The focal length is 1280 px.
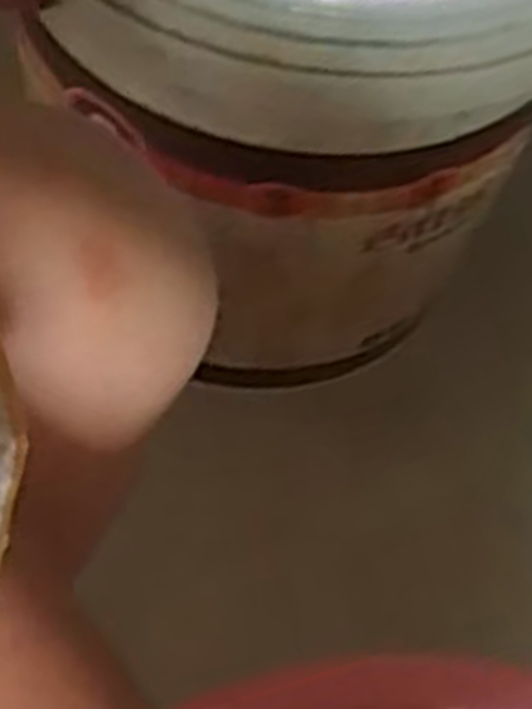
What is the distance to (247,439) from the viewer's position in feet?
3.005

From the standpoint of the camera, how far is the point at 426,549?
92.8 centimetres

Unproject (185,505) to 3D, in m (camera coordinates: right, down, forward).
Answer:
(-0.058, 0.107, 0.912)

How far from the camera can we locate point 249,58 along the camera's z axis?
1.592 ft

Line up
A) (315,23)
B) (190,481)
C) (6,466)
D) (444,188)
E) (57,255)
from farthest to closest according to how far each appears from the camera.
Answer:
(190,481) > (444,188) > (315,23) > (57,255) > (6,466)

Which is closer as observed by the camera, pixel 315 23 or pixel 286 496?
pixel 315 23

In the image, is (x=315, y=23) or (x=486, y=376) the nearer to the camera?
(x=315, y=23)

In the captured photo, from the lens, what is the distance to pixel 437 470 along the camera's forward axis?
3.073 ft

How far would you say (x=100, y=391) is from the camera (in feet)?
0.923

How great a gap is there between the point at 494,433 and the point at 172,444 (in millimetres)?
233

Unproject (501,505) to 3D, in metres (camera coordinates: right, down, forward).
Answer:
(0.166, 0.106, 0.927)

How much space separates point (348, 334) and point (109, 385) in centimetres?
47.5

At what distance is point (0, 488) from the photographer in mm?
234

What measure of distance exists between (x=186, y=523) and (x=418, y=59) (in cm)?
49.7

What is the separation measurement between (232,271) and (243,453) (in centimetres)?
28.4

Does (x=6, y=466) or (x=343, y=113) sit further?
(x=343, y=113)

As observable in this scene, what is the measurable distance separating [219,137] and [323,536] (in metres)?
0.439

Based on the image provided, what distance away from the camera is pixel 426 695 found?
412 millimetres

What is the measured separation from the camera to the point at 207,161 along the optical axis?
573 mm

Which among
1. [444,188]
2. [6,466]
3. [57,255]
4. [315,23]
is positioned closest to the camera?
[6,466]

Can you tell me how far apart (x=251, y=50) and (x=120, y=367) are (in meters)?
0.234

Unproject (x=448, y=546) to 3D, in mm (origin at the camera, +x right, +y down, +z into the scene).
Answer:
(128, 135, 926)

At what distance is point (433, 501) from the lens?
93.2cm
